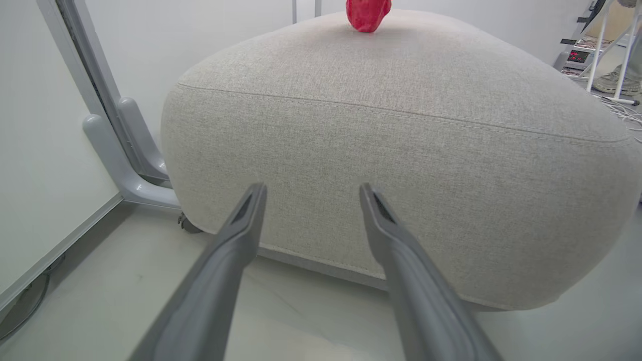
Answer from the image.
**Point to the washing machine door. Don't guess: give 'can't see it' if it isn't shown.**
can't see it

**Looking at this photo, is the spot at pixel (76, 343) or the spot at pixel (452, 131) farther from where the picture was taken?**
the spot at pixel (76, 343)

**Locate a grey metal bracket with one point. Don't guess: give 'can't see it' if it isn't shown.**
(125, 171)

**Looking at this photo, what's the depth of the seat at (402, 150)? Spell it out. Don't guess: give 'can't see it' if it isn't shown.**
twenty-two centimetres

